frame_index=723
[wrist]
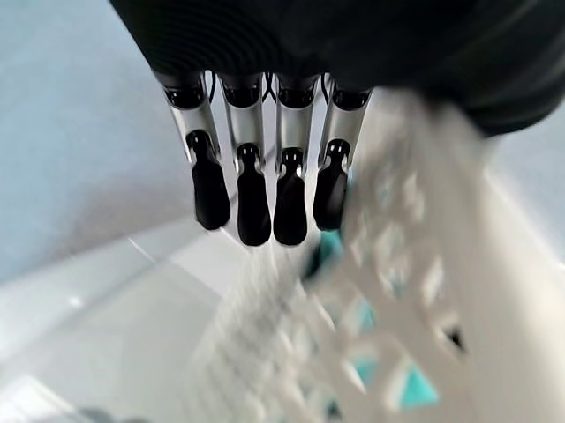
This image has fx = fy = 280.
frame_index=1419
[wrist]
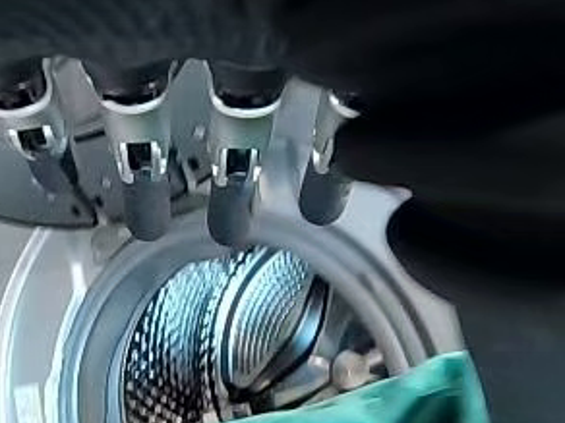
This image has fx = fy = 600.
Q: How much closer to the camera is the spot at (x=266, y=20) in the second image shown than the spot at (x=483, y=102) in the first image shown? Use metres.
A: 0.029
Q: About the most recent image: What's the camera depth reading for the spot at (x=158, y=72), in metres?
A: 0.119
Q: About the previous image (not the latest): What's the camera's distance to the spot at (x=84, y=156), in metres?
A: 0.467
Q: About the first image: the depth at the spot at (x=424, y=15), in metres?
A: 0.064
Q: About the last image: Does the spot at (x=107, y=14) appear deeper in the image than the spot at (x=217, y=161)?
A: No
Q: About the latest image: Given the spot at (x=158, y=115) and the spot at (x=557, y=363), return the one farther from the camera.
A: spot at (x=158, y=115)
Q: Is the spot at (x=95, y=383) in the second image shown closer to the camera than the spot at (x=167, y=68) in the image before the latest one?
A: No
